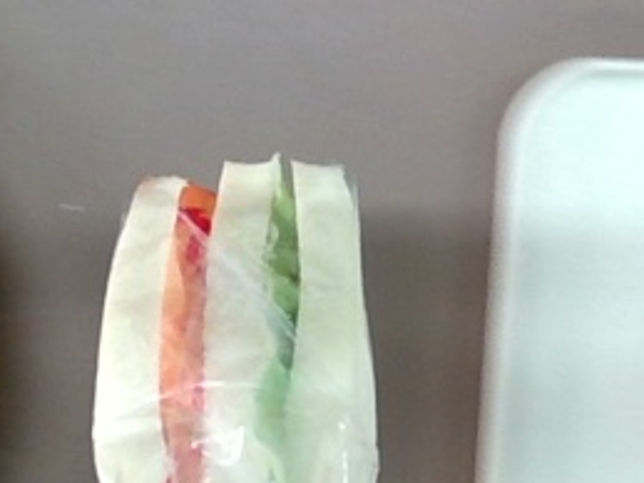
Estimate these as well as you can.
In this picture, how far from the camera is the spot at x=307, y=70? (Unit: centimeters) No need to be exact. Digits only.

38

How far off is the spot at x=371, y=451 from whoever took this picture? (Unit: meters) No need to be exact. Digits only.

0.17

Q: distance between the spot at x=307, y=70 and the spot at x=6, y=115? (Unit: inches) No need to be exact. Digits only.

5

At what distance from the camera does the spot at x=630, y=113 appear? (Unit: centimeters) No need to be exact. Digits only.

39

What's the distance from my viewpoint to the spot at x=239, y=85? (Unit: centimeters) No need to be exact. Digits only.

39

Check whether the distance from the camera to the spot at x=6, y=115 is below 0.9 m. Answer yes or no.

yes

